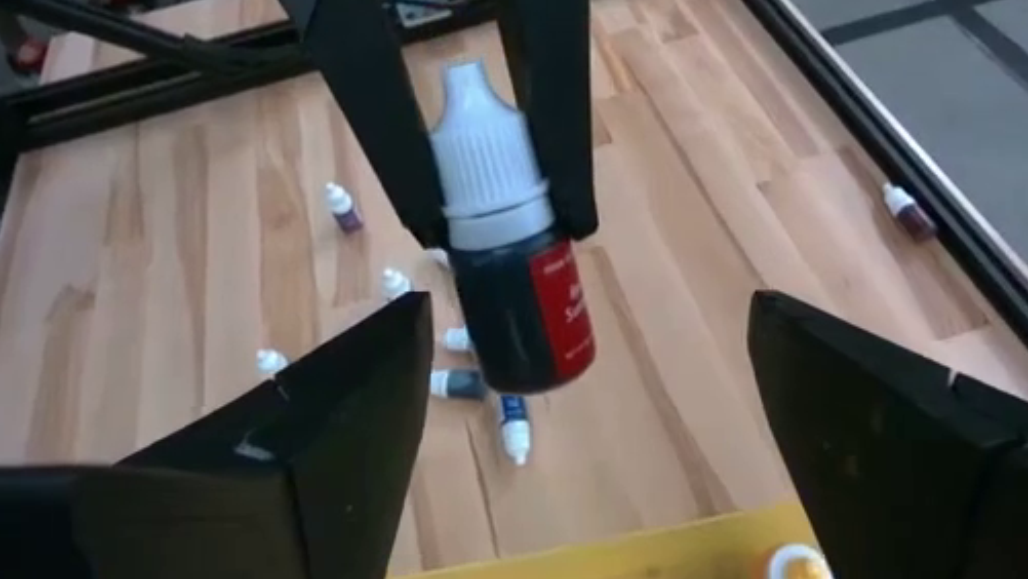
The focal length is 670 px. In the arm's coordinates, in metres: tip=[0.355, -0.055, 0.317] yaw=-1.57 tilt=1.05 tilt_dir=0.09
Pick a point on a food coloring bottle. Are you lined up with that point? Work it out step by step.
Food coloring bottle: at (514, 259)
Where the gripper would land if it went straight down: (606, 325)
Offset right in the image ≈ -0.011 m
Offset up in the image ≈ -0.002 m
Image right, in the arm's axes = (cos(yaw), sin(yaw)) = (cos(-1.57), sin(-1.57)) = (0.001, -1.000)
Image up, in the arm's axes = (-sin(yaw), cos(yaw)) = (1.000, 0.001)
Move = offset right × image right + offset up × image up = -0.011 × (0.001, -1.000) + (-0.002) × (1.000, 0.001) = (-0.002, 0.011) m
New position = tip + move = (0.355, -0.055) + (-0.002, 0.011) = (0.353, -0.044) m
Distance to move = √((-0.002)² + 0.011²) = 0.011 m
Lined up (within 0.02 m)? 0.011 < 0.02, so yes
